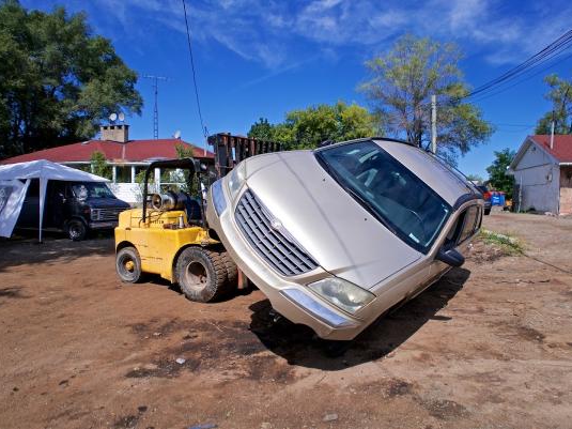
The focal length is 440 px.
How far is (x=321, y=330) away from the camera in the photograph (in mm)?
3436

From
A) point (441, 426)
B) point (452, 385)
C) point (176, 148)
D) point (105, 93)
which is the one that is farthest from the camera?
point (105, 93)

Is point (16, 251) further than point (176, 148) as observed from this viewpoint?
No

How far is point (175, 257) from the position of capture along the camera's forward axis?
636 cm

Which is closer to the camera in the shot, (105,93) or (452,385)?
(452,385)

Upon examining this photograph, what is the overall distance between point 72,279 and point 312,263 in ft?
20.0

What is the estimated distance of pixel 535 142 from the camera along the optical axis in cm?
2437

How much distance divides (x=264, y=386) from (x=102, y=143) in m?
30.7

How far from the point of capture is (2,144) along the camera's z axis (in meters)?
34.1

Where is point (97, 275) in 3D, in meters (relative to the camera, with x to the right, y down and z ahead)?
(-3.53, 1.15, 8.32)

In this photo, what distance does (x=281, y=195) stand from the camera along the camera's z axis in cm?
413

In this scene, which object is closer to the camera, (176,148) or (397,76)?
(176,148)

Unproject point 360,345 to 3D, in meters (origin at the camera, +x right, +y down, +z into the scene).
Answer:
(0.77, 1.34, 4.45)

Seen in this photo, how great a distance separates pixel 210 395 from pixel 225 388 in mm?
148

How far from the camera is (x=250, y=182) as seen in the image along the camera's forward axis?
438 cm

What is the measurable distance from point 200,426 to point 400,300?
1.93 metres

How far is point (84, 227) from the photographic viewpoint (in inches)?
539

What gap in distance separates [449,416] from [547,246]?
784 cm

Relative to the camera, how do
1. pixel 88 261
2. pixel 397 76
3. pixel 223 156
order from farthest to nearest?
pixel 397 76 > pixel 88 261 > pixel 223 156

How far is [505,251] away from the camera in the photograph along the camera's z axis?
8749 mm

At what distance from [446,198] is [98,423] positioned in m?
3.81

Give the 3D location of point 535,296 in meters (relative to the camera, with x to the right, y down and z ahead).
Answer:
(3.49, 1.15, 6.00)

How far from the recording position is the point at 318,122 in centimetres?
3101
